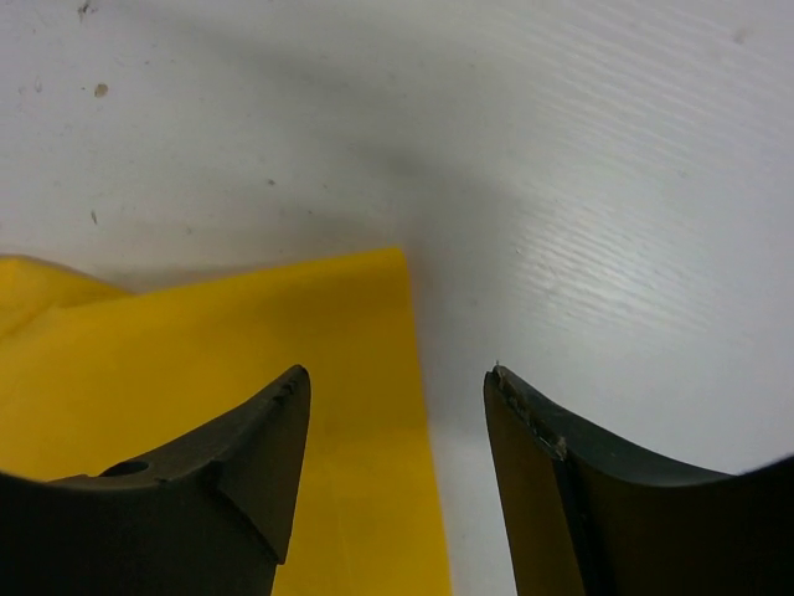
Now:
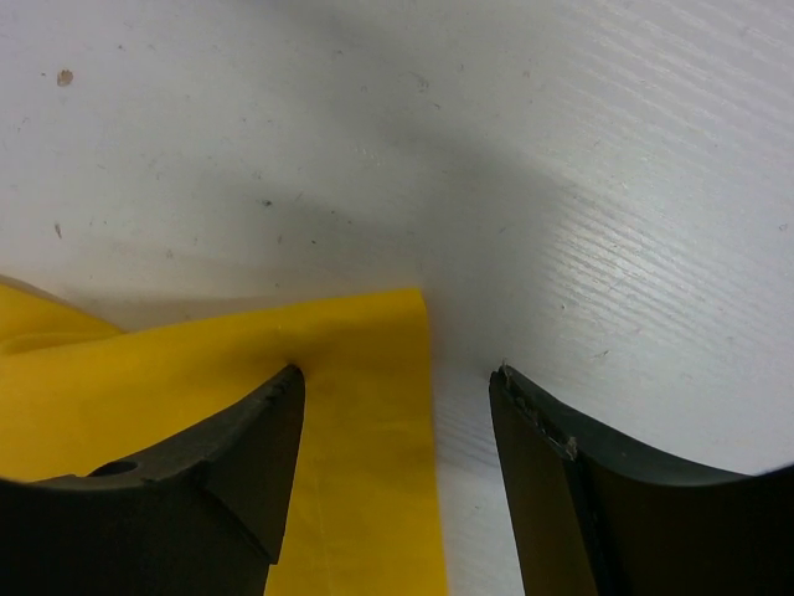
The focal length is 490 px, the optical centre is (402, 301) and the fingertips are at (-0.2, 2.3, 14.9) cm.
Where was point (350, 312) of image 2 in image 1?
[344, 269]
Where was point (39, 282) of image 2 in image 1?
[75, 263]
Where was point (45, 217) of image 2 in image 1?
[82, 206]
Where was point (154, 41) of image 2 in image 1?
[174, 57]
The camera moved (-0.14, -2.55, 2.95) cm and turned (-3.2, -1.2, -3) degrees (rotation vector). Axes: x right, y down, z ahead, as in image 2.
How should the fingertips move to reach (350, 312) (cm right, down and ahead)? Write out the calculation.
Match in image 1: (344, 269)
Lens distortion: small
With the camera's turn undone = (344, 269) rotated by (3.2, 1.2, 3) degrees = (357, 239)
Disparity in y = 239 - 312 = -73 px
Pixels from centre = 239 - 301 = -62 px
Depth = (focal length * move down - pixels from centre * move ahead) / disparity = (490 * (-2.55) - (-62) * 2.95) / (-73) = (-1249.5 - (-182.9)) / (-73) = -1066.6 / (-73) = 14.6 cm
Right of the camera = (x - centre x) * depth / focal length = (350 - 402) * 14.6 / 490 = -1.5 cm
Down from the camera = (y - centre y) * depth / focal length = (312 - 301) * 14.6 / 490 = 0.3 cm
Offset = (right, down, depth) - fingertips = (-1.5, 0.3, 14.6) - (-0.2, 2.3, 14.9) = (-1.3, -2.0, -0.3) cm
Would closing now pinch that exact spot? maybe
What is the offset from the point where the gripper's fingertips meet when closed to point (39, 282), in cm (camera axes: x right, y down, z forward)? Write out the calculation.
Match in image 1: (75, 263)
Lens distortion: small
With the camera's turn undone = (75, 263) rotated by (3.2, 1.2, 3) degrees = (91, 219)
Disparity in y = 219 - 282 = -63 px
Pixels from centre = 219 - 301 = -82 px
Depth = (focal length * move down - pixels from centre * move ahead) / disparity = (490 * (-2.55) - (-82) * 2.95) / (-63) = (-1249.5 - (-241.9)) / (-63) = -1007.6 / (-63) = 16.0 cm
Right of the camera: about -12.1 cm
Down from the camera: about -0.6 cm
Offset = (right, down, depth) - fingertips = (-12.1, -0.6, 16.0) - (-0.2, 2.3, 14.9) = (-11.9, -2.9, 1.1) cm
Would closing now pinch that exact spot? no
